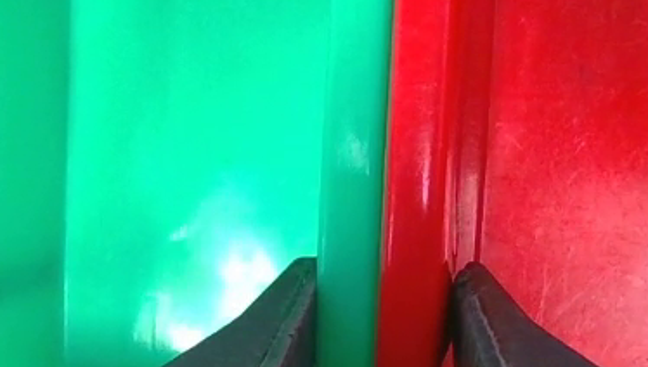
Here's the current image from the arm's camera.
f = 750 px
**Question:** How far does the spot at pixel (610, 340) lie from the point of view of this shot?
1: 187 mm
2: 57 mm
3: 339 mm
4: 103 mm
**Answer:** 1

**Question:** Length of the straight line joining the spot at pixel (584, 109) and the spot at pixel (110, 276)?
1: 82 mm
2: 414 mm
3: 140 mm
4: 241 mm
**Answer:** 3

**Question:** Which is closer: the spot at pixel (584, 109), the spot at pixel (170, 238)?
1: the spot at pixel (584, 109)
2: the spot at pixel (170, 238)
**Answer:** 1

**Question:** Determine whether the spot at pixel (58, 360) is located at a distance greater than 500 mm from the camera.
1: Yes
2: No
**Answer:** 2

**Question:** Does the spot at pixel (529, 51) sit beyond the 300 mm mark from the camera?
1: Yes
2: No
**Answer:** 2

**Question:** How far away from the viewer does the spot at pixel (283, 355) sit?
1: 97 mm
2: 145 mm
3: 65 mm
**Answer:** 1

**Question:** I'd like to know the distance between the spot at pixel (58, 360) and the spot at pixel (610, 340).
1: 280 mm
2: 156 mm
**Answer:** 2

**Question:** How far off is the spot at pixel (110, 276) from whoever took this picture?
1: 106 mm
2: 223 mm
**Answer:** 2

